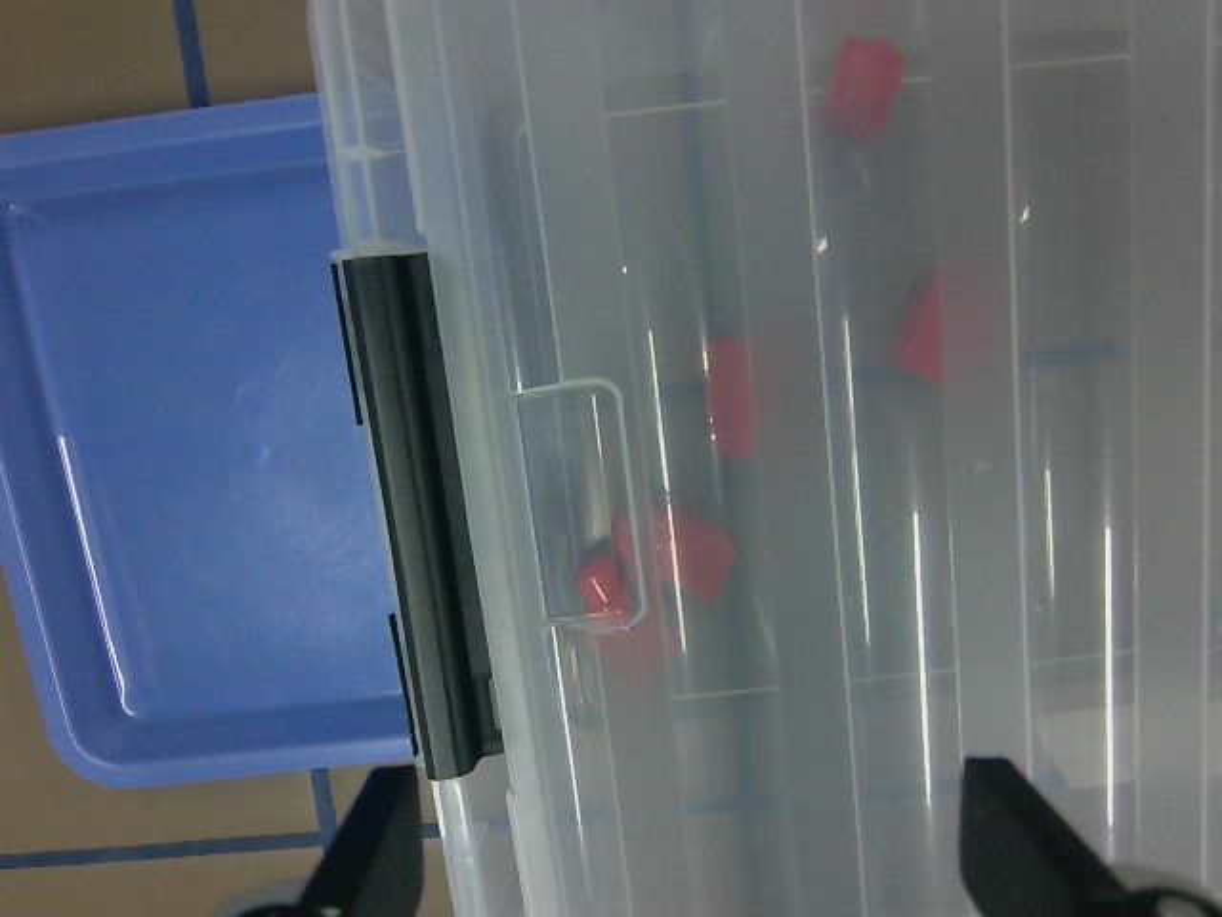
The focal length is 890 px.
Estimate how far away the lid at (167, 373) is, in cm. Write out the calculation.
Real size ≈ 32.8 cm
Edge pixels: (132, 119), (224, 775)
Size in the image = √((224 - 132)² + (775 - 119)²) = 662 px
Distance from the camera = focal length × real size / size in the image = 890 × 32.8 / 662 = 44.1 cm
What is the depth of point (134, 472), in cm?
45.3
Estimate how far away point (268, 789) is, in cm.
49.2
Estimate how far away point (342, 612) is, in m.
0.468
